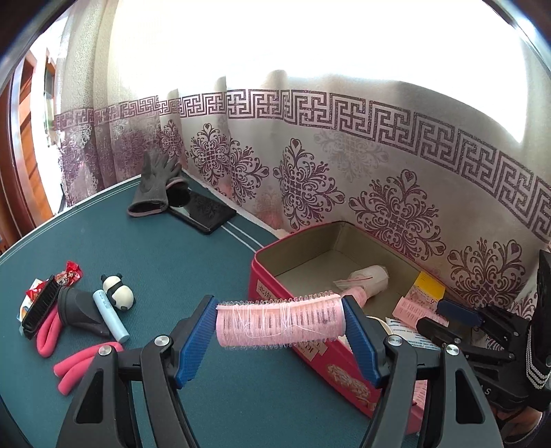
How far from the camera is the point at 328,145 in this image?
252mm

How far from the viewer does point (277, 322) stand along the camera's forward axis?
0.106m

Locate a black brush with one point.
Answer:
[38,308]

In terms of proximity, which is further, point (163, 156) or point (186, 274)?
point (163, 156)

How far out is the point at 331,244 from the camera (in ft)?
1.067

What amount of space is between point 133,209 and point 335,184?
0.366m

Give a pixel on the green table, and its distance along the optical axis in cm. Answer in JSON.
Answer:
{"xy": [155, 248], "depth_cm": 29.0}

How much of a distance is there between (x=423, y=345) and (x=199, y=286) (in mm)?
277

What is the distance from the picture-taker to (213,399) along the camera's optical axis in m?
0.151

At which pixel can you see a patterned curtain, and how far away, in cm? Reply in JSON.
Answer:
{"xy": [344, 155], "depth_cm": 24.8}

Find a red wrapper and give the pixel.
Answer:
(71, 274)

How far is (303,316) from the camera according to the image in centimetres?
10.5

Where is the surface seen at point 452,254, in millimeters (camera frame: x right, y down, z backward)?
(216, 15, -199)

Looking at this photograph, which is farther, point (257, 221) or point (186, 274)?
point (257, 221)

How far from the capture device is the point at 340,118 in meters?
0.220

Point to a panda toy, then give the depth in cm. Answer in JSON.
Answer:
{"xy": [119, 291], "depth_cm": 19.4}

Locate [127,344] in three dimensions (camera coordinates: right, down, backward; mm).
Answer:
(-170, 114, -173)

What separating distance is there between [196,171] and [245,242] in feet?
0.863

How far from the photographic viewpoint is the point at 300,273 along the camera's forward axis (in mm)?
282

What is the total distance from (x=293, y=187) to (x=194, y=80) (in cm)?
32.3

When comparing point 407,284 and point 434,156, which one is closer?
point 434,156

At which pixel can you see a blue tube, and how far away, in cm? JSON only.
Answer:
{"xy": [110, 315], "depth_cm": 17.2}

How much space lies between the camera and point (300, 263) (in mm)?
296
